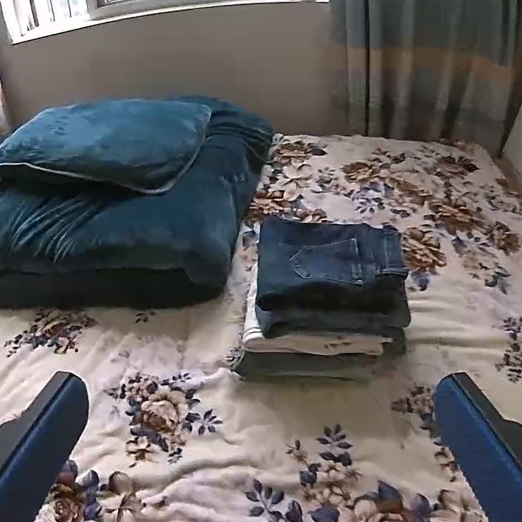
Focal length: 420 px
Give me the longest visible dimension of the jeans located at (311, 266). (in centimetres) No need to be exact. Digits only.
25

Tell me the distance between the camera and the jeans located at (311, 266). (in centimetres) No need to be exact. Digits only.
72

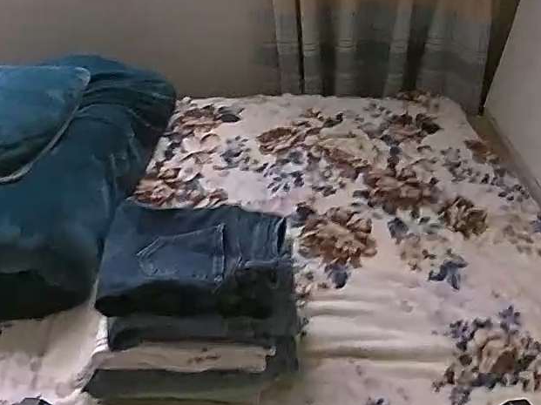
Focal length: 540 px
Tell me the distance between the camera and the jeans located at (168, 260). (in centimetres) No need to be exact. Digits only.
73

